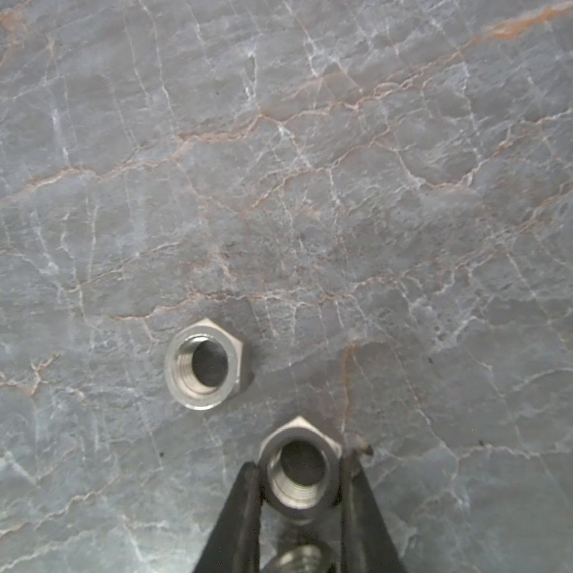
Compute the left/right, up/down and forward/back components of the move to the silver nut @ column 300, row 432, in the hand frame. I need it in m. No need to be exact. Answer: In gripper coordinates, the offset from the fingertips to the silver nut @ column 300, row 432 is 0.00 m right, 0.01 m up and 0.01 m forward.
